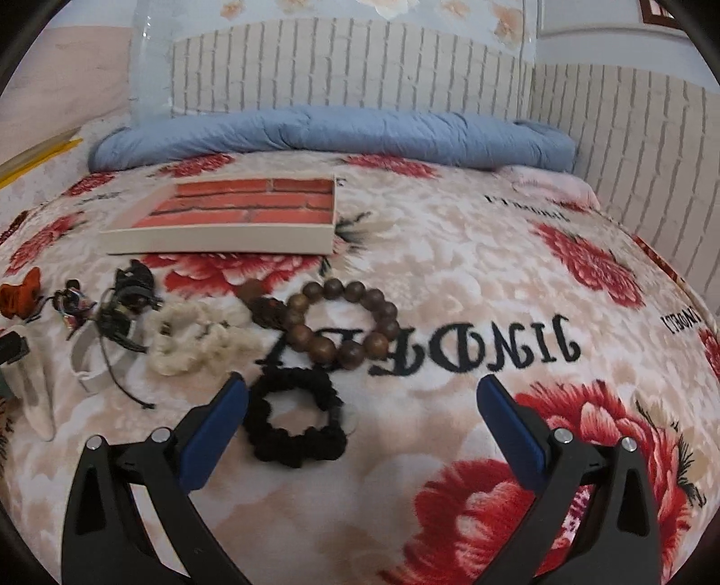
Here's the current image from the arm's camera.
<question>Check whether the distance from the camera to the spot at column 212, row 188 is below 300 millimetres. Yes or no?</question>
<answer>No</answer>
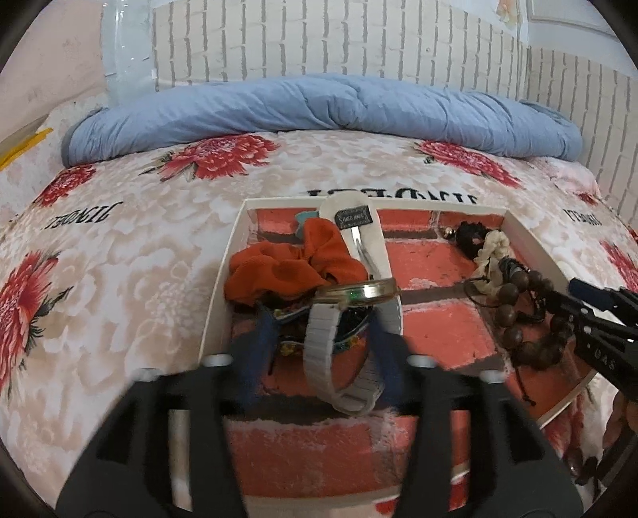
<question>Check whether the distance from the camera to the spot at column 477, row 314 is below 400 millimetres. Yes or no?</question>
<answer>Yes</answer>
